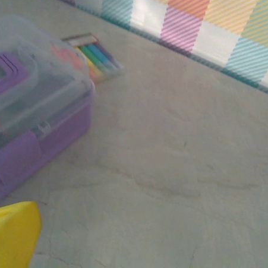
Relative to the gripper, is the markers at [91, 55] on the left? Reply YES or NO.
YES
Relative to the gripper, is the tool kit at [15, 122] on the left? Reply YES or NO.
YES
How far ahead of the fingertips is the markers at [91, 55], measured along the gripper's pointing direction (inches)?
15.8
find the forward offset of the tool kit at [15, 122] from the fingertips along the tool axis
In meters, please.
0.140
